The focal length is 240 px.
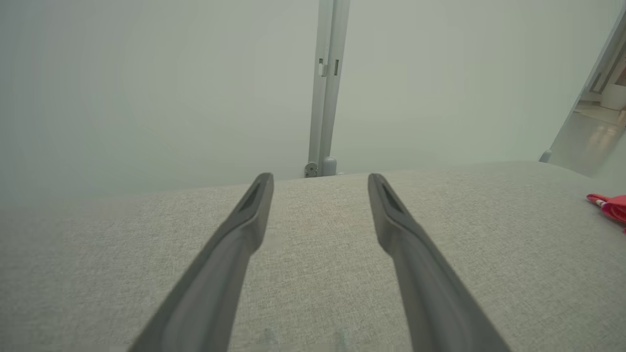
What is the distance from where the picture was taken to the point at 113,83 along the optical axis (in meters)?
0.449

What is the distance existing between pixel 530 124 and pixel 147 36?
3.882 feet

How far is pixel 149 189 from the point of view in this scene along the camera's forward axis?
0.568 metres

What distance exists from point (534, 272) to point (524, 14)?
76.7 centimetres

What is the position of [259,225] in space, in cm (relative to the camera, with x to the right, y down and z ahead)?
(-1.8, 2.0, 8.4)

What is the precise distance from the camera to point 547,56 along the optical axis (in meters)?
0.714

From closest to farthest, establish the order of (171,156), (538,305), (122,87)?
(538,305) → (122,87) → (171,156)

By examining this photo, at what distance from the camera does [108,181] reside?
1.750ft

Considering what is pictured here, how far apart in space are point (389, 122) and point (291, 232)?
54.2 centimetres

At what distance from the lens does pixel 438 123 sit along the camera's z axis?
0.726 m

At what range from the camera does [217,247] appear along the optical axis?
70 mm

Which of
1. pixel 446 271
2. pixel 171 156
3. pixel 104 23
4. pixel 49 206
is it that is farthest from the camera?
pixel 171 156

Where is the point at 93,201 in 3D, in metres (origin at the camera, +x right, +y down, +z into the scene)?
(-0.251, 0.038, 0.266)

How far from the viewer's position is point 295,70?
1.748 feet

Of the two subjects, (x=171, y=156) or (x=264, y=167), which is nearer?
(x=171, y=156)

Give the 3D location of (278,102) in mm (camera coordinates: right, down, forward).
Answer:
(-77, -154, 556)

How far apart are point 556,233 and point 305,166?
1.659 ft

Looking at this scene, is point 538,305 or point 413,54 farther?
point 413,54

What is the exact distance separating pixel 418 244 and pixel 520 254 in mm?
245

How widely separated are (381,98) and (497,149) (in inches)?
21.85

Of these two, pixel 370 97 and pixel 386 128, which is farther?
pixel 386 128

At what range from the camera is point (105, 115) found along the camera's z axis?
18.51 inches

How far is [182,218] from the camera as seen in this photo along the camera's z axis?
0.247 m
